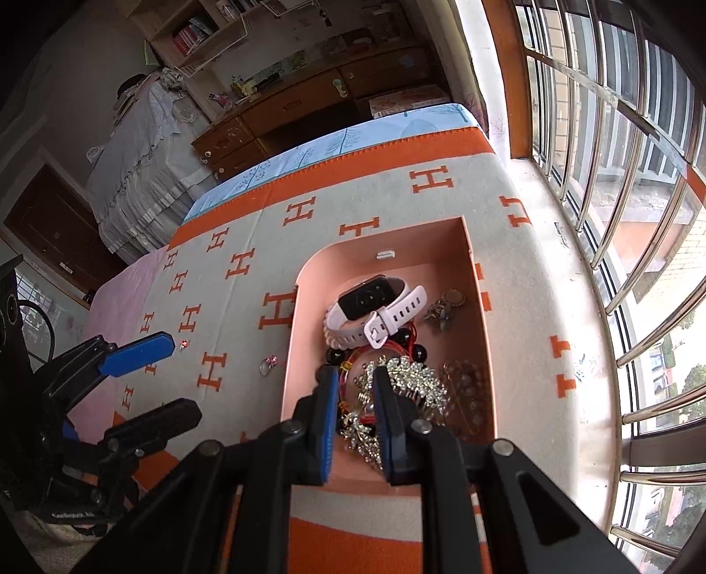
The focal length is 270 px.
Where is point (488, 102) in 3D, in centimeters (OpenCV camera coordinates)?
(31.0, -46.6, 43.5)

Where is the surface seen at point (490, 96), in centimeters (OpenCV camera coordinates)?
(31.6, -48.1, 42.3)

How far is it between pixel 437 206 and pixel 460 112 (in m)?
0.249

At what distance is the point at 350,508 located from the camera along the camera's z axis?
0.154 metres

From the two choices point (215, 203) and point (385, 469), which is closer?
point (385, 469)

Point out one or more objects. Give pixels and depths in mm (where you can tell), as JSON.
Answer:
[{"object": "white-strapped watch", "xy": [375, 305]}, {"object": "pink tray", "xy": [305, 283], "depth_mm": 212}, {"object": "sparkling silver comb", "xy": [411, 375], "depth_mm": 158}]

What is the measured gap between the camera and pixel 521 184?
65.3 centimetres

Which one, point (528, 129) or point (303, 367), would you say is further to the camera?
point (528, 129)

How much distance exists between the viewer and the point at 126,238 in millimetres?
1544

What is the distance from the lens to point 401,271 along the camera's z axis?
22.9cm

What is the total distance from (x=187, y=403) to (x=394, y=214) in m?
0.250

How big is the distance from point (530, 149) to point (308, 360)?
955 mm

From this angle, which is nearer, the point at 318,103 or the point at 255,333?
the point at 255,333

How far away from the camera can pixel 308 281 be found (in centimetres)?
21.5

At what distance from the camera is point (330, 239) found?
29.0cm

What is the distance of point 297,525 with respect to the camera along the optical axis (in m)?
0.157

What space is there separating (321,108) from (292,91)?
148mm

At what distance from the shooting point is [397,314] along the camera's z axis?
171mm
